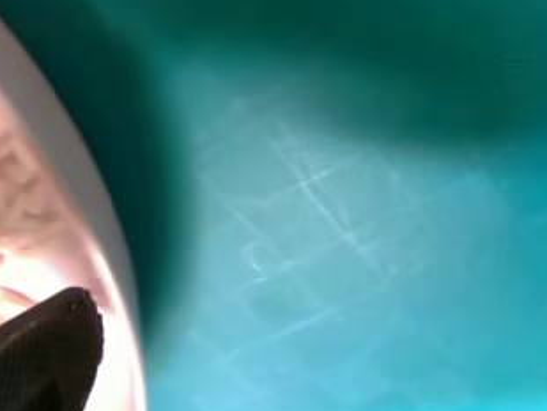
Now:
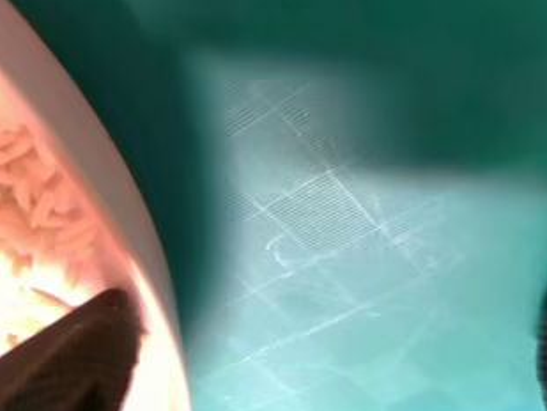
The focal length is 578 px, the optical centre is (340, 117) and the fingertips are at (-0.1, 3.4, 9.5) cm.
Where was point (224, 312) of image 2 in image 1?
[196, 313]
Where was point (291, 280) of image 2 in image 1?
[264, 285]
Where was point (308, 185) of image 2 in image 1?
[283, 195]
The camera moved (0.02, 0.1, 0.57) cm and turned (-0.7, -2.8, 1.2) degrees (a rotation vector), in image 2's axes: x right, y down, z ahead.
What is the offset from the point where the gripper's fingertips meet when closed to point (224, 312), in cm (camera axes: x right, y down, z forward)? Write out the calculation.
Match in image 1: (196, 313)
Lens distortion: small
Corrected for the turn = (196, 313) rotated by (0.7, 2.8, -1.2) degrees = (230, 306)
Shift in x = 230 - 224 = 6 px, too small to triangulate
Estimated depth ≈ 10.5 cm
Right of the camera = (x - centre x) · depth / focal length = (224 - 340) · 10.5 / 578 = -2.1 cm
Down from the camera = (y - centre y) · depth / focal length = (312 - 117) · 10.5 / 578 = 3.5 cm
From the fingertips = (right, down, depth) - fingertips = (-2.1, 3.5, 10.5) - (-0.1, 3.4, 9.5) = (-2.0, 0.1, 1.0) cm
Is that point where the fingertips would close? maybe
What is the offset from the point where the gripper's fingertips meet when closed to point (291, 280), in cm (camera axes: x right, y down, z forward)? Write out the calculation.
Match in image 1: (264, 285)
Lens distortion: small
Corrected for the turn = (264, 285) rotated by (0.7, 2.8, -1.2) degrees = (296, 278)
Shift in x = 296 - 291 = 5 px, too small to triangulate
Estimated depth ≈ 10.0 cm
Right of the camera = (x - centre x) · depth / focal length = (291 - 340) · 10.0 / 578 = -0.8 cm
Down from the camera = (y - centre y) · depth / focal length = (280 - 117) · 10.0 / 578 = 2.8 cm
From the fingertips = (right, down, depth) - fingertips = (-0.8, 2.8, 10.0) - (-0.1, 3.4, 9.5) = (-0.7, -0.6, 0.5) cm
Is that point where the fingertips would close? maybe
